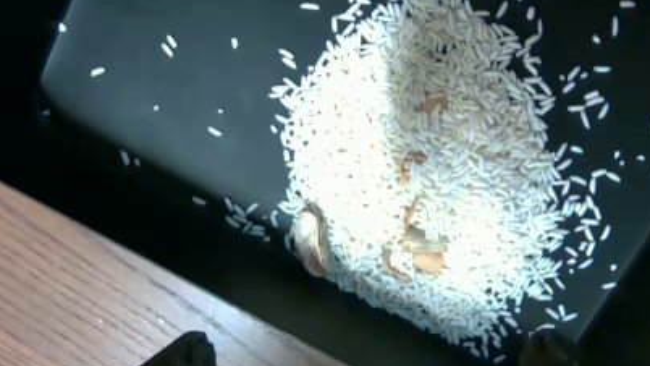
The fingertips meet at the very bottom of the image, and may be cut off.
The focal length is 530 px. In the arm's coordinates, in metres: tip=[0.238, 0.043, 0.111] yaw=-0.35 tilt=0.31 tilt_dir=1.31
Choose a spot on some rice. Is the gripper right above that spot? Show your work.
Rice: pixel (426, 156)
Going straight down, the gripper lands at: (370, 213)
Offset right in the image: about 0.021 m
Offset up in the image: about 0.024 m
Image right, in the arm's axes = (cos(yaw), sin(yaw)) = (cos(-0.35), sin(-0.35)) = (0.939, -0.343)
Image up, in the arm's axes = (-sin(yaw), cos(yaw)) = (0.343, 0.939)
Move = offset right * image right + offset up * image up = 0.021 * (0.939, -0.343) + 0.024 * (0.343, 0.939) = (0.028, 0.015) m
Target = tip + move = (0.238, 0.043) + (0.028, 0.015) = (0.266, 0.058) m
Distance to move = sqrt(0.028^2 + 0.015^2) = 0.032 m
Lined up (within 0.02 m)? 0.032 >= 0.02, so no
